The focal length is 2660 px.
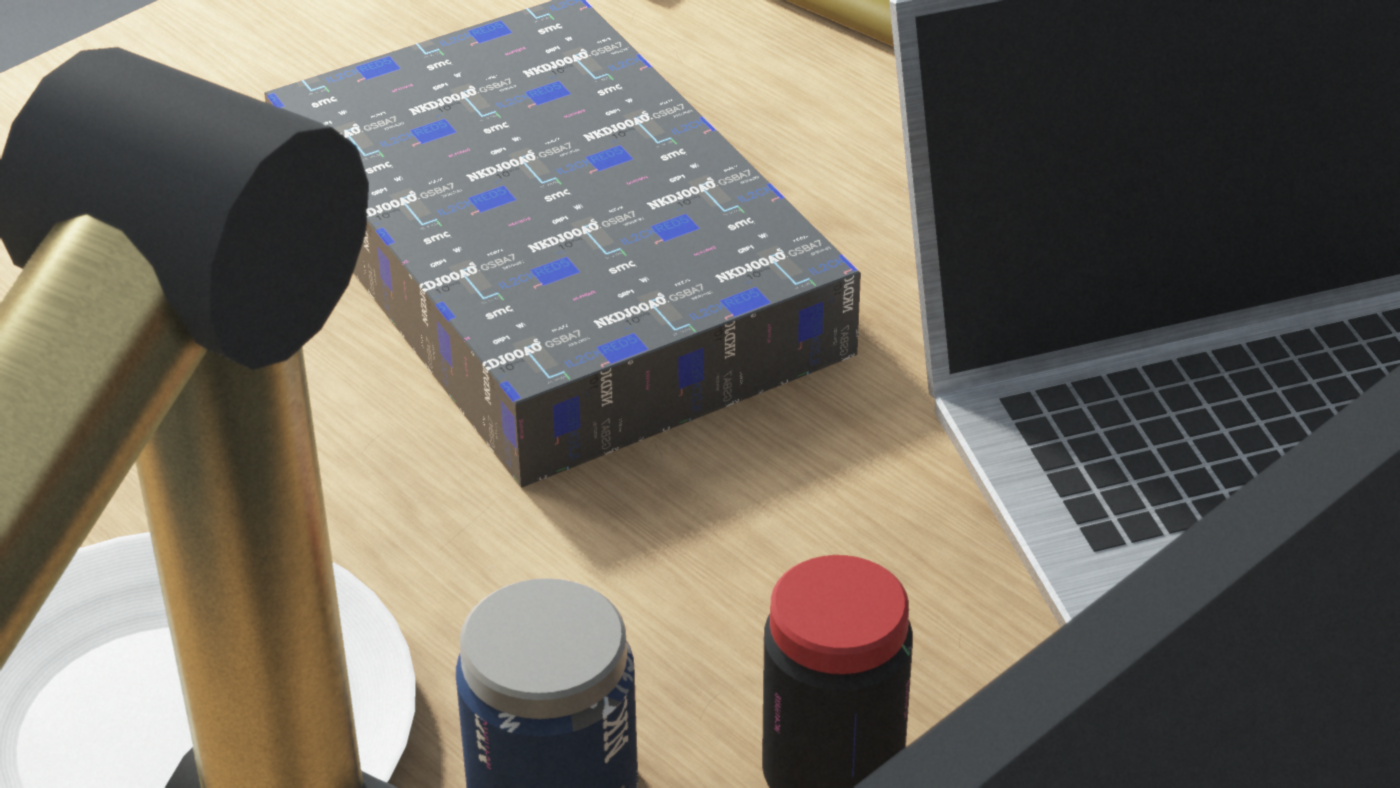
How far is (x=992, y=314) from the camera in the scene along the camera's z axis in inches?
51.02

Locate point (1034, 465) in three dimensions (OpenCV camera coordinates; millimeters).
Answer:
(159, 34, 1263)

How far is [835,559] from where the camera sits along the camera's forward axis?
3.556ft

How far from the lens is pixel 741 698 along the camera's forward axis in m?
1.17

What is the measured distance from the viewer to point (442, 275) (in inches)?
51.37

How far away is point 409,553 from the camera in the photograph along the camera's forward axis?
123.8 cm

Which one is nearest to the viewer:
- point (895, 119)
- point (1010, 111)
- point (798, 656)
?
point (798, 656)

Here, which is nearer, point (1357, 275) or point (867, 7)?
point (1357, 275)

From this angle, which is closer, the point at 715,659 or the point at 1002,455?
the point at 715,659

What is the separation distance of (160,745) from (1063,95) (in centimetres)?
51.7

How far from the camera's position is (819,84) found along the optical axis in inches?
59.87

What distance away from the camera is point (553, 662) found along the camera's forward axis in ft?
3.46

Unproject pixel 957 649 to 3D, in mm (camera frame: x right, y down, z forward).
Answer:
(115, 114, 1190)

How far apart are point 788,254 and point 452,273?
0.544ft

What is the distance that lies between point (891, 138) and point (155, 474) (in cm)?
74.0

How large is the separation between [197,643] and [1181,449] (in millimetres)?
569

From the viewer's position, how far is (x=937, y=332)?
4.235 feet
